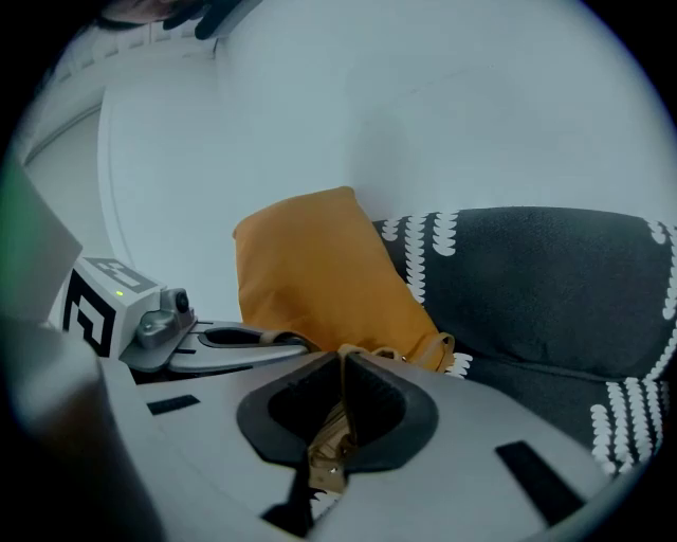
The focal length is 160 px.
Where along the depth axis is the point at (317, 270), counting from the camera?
286 millimeters
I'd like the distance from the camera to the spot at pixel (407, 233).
368 millimeters
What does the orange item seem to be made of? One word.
Fabric
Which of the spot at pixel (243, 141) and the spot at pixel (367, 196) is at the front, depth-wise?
the spot at pixel (367, 196)
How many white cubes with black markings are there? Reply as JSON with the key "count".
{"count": 1}
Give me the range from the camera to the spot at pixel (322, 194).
388 millimeters
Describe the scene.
A gripper with pale fingers and black pads holds a tan strap or loop next to a soft orange item. Behind it on the right are dark padded items with white leaf-like patterns, against a pale background. A white cube with black square markings, attached to what looks like another gripper, is on the left.
